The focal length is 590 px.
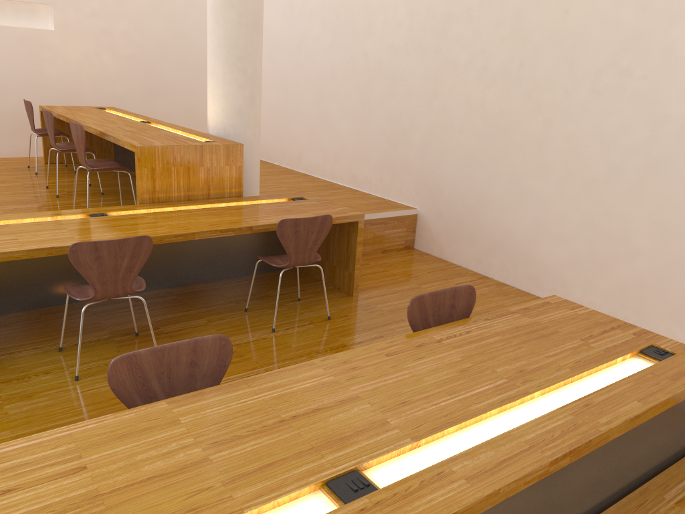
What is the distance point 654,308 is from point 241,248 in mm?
2838

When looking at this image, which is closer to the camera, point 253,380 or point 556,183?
point 253,380

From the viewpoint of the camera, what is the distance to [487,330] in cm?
228

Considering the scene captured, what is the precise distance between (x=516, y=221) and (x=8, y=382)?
3.52m

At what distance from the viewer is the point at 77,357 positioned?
312cm

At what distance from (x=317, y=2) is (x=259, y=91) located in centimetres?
214

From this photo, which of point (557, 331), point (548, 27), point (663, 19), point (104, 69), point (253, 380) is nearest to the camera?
point (253, 380)

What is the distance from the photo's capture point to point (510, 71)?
14.6 ft

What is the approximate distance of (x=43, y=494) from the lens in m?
1.28

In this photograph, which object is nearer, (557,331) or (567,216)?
(557,331)

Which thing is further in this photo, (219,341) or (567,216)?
(567,216)

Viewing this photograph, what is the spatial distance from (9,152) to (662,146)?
642 centimetres

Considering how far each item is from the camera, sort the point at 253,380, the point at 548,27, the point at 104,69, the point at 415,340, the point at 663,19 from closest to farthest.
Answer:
the point at 253,380
the point at 415,340
the point at 663,19
the point at 548,27
the point at 104,69

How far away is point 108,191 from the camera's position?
5294 millimetres

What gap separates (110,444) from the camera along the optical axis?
57.5 inches

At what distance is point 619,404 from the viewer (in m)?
1.81

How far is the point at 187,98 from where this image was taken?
7.61 m

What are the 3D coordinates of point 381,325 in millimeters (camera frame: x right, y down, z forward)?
(249, 435, 3768)

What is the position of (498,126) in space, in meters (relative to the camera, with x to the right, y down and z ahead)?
(1.21, -1.01, 4.60)

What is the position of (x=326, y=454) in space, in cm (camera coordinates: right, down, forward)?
(-4, 49, 148)

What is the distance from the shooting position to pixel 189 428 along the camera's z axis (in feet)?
5.07

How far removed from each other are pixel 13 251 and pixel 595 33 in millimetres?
3677

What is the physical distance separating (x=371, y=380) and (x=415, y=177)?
377cm
